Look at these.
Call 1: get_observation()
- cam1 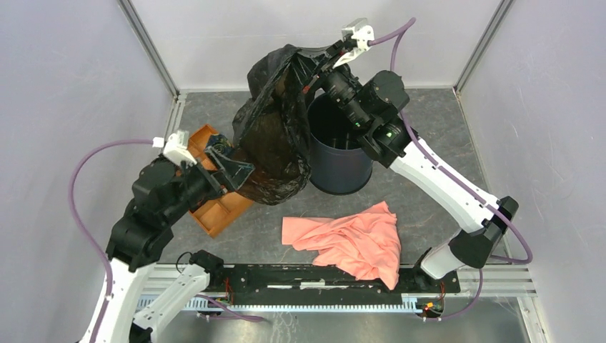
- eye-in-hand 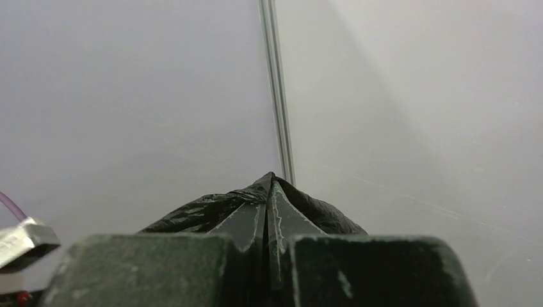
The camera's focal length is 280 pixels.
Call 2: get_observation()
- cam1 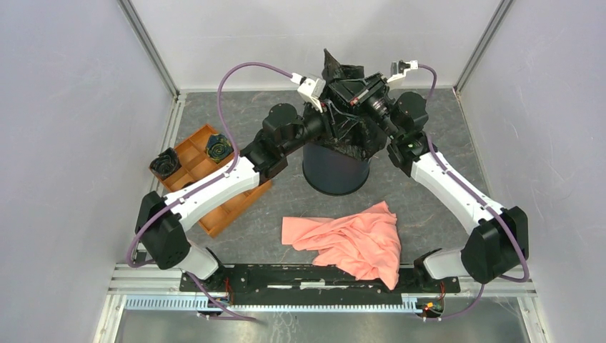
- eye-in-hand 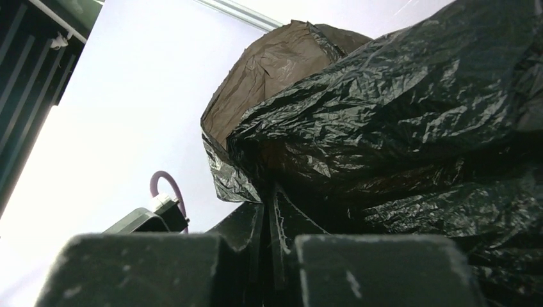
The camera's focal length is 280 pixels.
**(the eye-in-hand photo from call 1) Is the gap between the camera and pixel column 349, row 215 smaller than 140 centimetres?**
Yes

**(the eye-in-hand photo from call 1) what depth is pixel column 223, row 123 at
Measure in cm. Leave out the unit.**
74.7

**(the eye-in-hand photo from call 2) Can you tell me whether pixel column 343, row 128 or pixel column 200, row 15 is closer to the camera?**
pixel column 343, row 128

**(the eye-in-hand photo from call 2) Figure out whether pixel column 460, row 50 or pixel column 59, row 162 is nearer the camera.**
pixel column 460, row 50

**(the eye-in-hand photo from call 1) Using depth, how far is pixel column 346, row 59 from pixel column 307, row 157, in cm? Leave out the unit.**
32.0

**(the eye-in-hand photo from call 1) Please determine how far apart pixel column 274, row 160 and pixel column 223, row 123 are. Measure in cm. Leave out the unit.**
22.9

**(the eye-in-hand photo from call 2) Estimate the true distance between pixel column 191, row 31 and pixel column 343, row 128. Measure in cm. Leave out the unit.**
76.8

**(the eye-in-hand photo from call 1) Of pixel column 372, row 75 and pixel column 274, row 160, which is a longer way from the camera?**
pixel column 274, row 160

